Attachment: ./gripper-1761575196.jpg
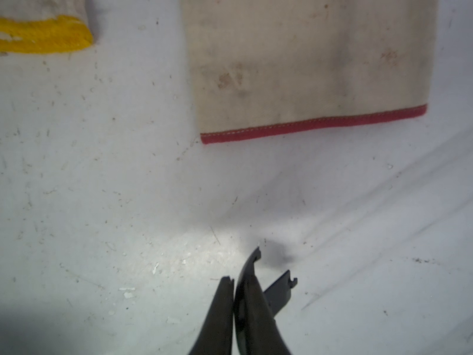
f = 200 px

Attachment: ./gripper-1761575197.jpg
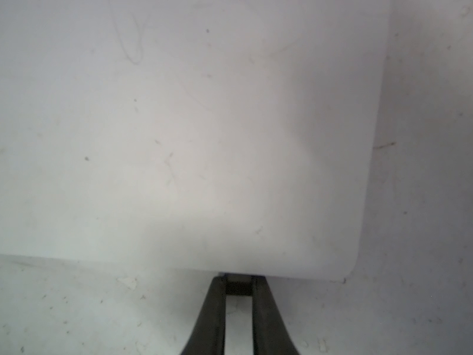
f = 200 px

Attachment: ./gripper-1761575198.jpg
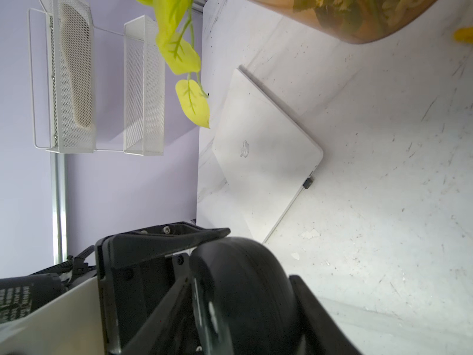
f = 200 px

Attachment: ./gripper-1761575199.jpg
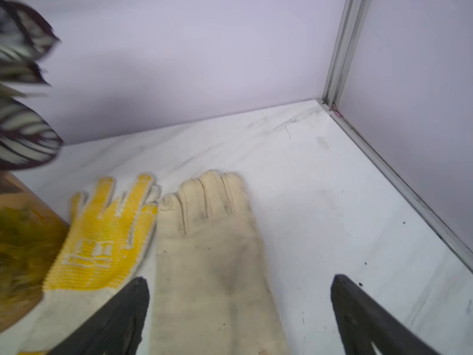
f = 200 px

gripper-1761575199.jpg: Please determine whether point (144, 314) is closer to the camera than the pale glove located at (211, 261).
Yes.
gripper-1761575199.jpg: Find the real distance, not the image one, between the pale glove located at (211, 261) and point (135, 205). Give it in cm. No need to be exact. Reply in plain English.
That's roughly 14 cm.
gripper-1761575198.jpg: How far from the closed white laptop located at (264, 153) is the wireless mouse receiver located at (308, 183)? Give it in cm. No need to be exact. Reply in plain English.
Estimated: 11 cm.
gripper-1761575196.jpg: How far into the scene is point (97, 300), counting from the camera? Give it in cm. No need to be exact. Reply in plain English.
14 cm.
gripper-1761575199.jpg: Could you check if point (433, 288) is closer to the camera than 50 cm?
Yes.
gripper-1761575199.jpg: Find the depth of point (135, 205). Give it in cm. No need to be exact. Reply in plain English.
29 cm, roughly.
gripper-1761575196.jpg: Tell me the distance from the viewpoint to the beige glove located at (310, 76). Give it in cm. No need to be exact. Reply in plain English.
The depth is 11 cm.
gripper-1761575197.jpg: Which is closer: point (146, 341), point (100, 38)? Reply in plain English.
Point (100, 38), it seems.
